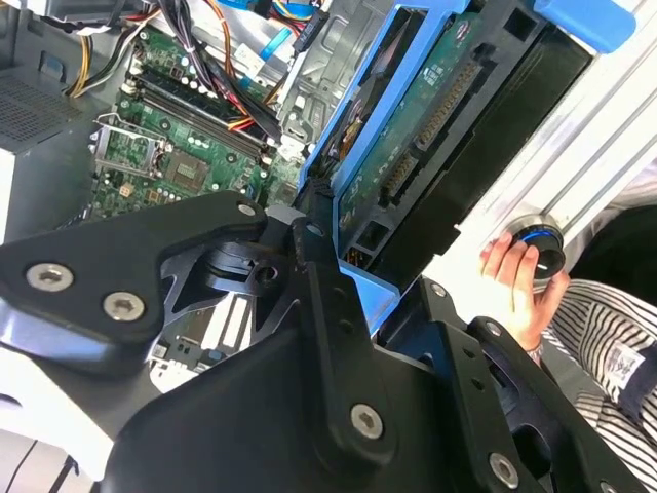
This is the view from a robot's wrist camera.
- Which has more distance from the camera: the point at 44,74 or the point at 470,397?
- The point at 44,74
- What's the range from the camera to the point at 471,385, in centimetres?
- ~8.2 cm
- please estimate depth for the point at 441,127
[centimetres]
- ~10.9 cm
